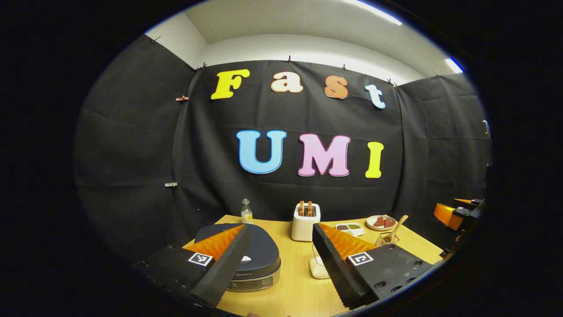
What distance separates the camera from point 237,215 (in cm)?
89.0

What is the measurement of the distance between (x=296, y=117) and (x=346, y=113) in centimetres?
40.1

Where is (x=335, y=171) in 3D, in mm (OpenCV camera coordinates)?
(368, 78, 905)

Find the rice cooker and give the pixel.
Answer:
(257, 259)

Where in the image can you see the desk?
(286,291)

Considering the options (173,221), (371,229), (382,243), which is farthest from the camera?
(173,221)

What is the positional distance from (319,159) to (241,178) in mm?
542

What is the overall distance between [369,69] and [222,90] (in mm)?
1491

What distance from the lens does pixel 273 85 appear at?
92.8cm

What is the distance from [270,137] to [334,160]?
0.471 metres

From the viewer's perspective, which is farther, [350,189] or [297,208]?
[350,189]

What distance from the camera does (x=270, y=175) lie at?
2.980 ft

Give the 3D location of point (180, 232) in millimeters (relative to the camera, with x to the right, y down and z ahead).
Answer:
(-785, 623, 745)

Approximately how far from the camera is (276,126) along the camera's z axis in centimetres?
92.0

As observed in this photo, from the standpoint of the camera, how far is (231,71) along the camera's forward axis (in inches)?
35.88

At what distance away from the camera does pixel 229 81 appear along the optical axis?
911 mm

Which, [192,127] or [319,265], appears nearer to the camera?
[319,265]

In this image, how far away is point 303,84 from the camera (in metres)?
0.931

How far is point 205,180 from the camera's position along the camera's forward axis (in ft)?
2.921
